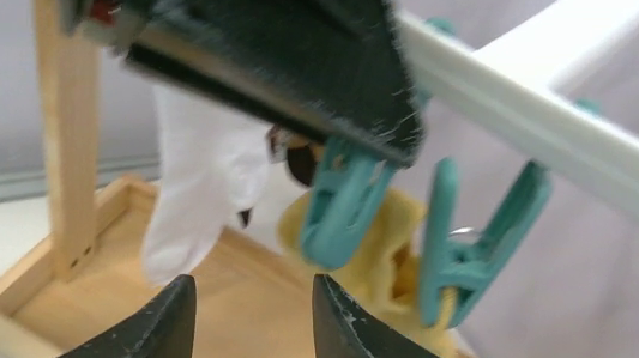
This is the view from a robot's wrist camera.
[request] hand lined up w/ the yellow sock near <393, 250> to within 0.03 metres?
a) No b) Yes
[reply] a)
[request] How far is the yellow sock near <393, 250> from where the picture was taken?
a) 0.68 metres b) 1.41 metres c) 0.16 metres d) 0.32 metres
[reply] c)
